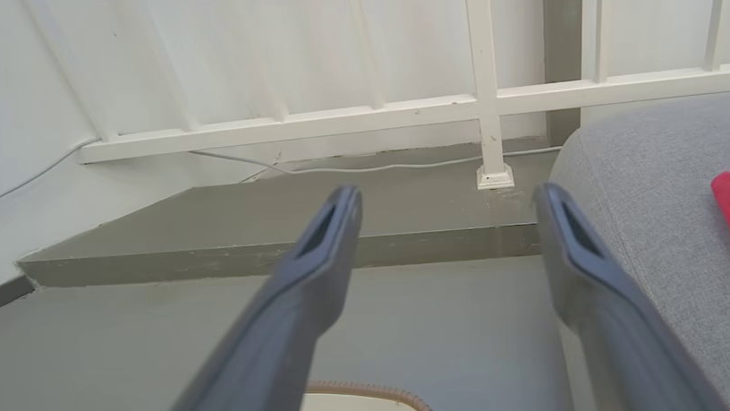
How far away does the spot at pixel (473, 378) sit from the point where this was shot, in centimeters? 62.0 centimeters.
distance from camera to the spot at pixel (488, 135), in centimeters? 79.5 centimeters.
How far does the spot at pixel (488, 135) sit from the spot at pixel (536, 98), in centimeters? 11.3 centimeters.
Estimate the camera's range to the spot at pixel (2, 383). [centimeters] 85.4 centimeters.
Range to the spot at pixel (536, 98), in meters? 0.733 meters.
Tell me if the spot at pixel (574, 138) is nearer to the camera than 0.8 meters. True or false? True.
